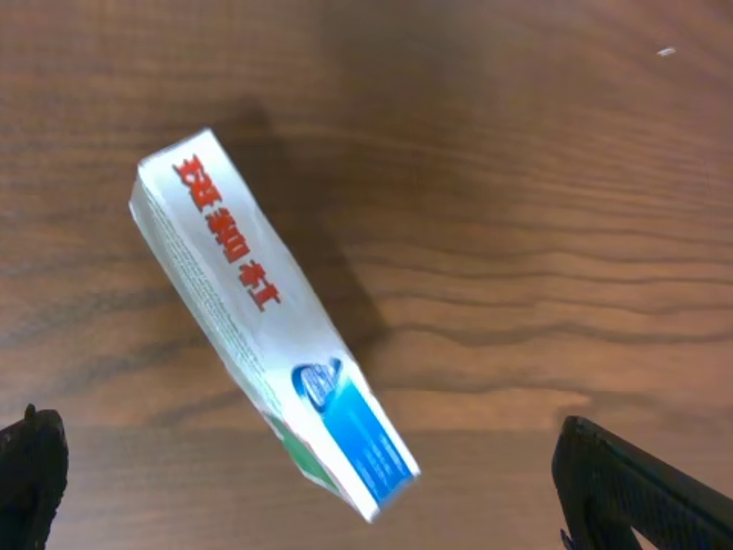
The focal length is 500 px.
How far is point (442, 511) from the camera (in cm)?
21.0
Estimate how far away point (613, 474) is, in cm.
7.7
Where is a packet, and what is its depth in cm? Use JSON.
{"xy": [226, 260], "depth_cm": 13.6}
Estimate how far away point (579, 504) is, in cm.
8.7
